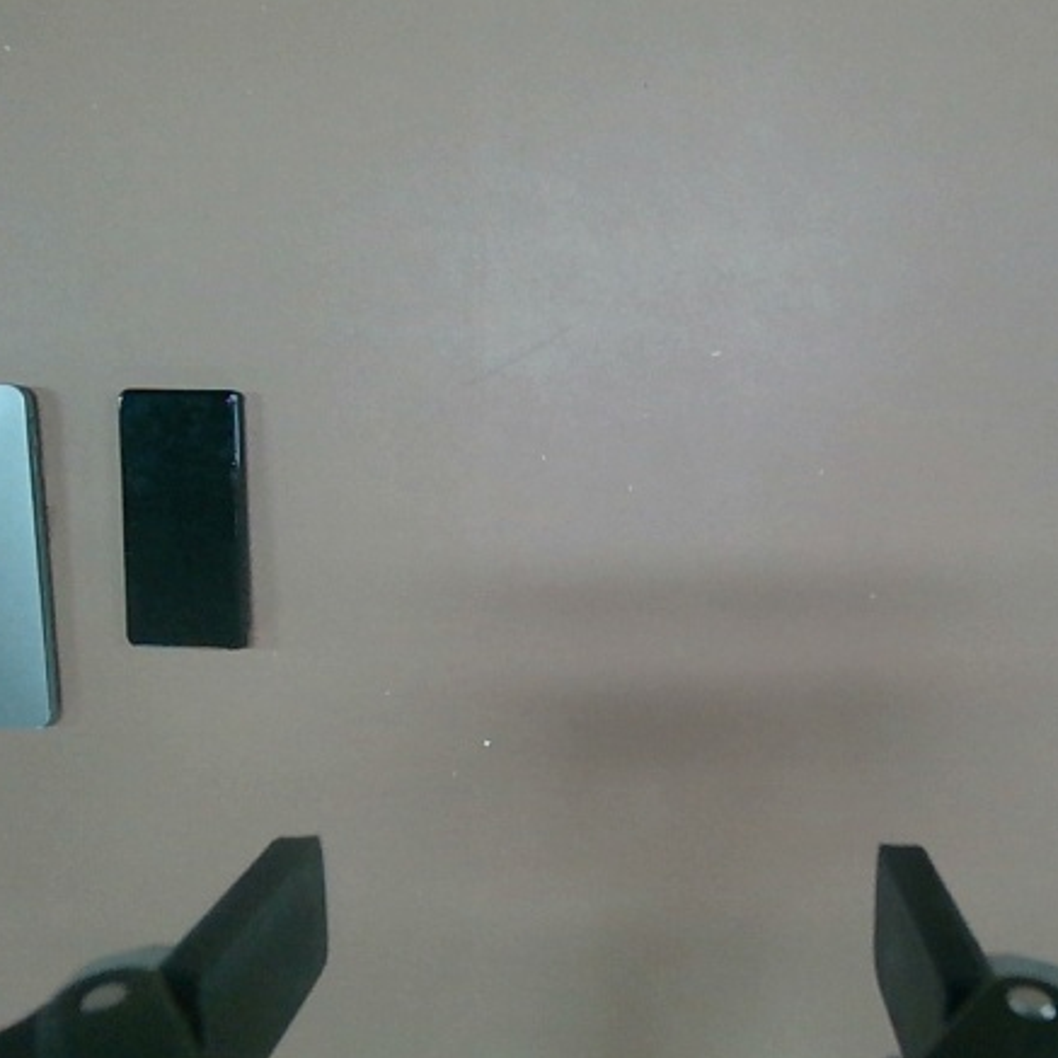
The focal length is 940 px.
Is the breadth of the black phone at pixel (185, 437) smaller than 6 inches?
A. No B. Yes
B
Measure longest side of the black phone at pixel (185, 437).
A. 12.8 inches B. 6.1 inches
B
